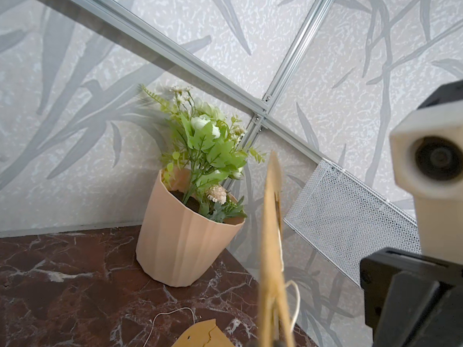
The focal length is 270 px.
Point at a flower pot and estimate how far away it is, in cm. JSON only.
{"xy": [181, 240], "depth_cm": 49.8}
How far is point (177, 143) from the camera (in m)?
0.56
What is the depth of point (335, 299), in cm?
73.6
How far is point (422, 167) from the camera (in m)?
0.11
